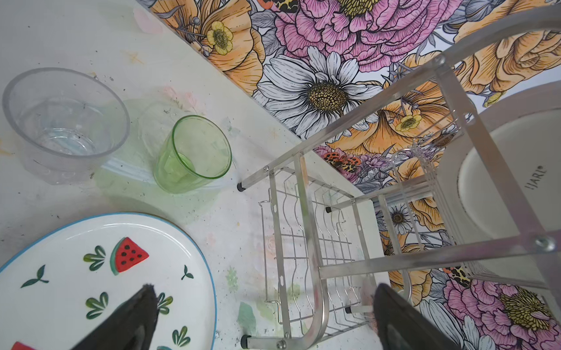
Operator: Camera-to-pixel column 505, row 91 range? (Unit: cm) No need to be exact. Spell it out.
Robot: fifty-seven centimetres
Operator: What is the true 3D distance from pixel column 233, row 345 to pixel column 127, row 215? (Unit: cm) No need to be exact. Spell it out.
Robot: twenty-two centimetres
Operator: Along the viewing direction, how far away is pixel column 49, row 182? (Unit: cm) No need to be exact. Spell it out.
Robot: twenty-two centimetres
Operator: Could you estimate how much farther pixel column 168, row 36 is from the camera than pixel column 233, row 345? (Unit: cm) No need to be exact. Spell it out.
Robot: eleven centimetres
Operator: Let me know the depth of pixel column 184, row 182. (Unit: cm) No need to be exact. Spell it out.
Robot: twenty-seven centimetres
Operator: which one is more distant pixel column 127, row 215 or pixel column 301, row 135
Robot: pixel column 301, row 135
